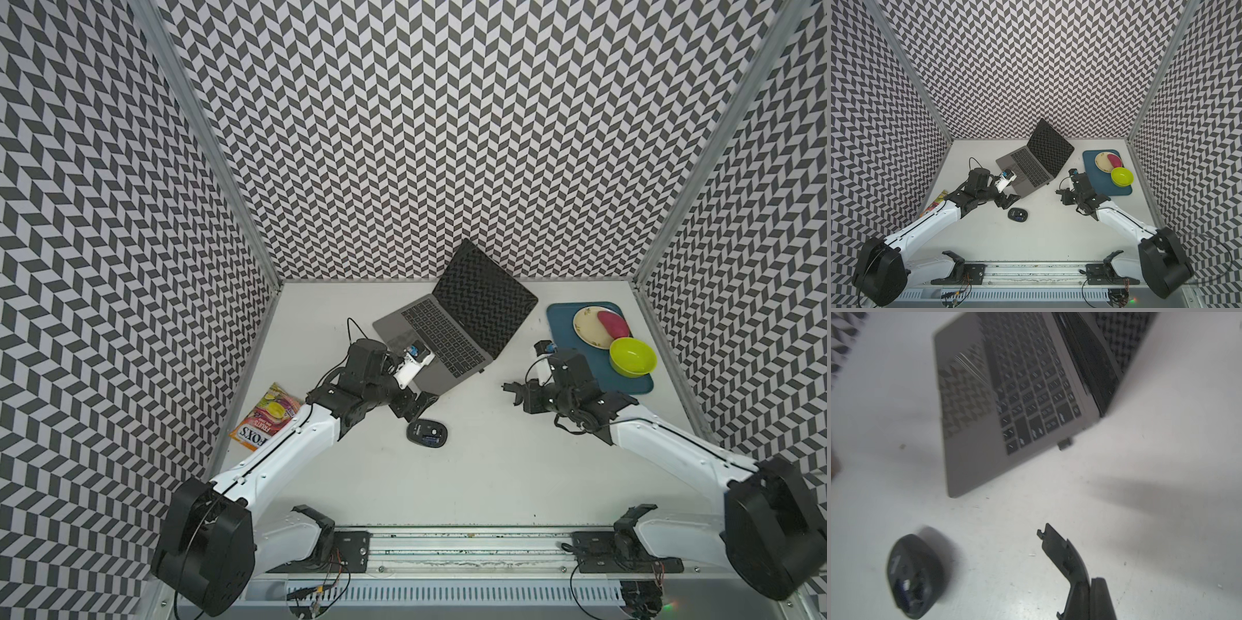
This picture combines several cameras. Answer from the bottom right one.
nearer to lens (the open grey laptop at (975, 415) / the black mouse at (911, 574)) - the black mouse
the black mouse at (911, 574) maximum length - 7.5 centimetres
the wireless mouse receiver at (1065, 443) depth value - 20.6 centimetres
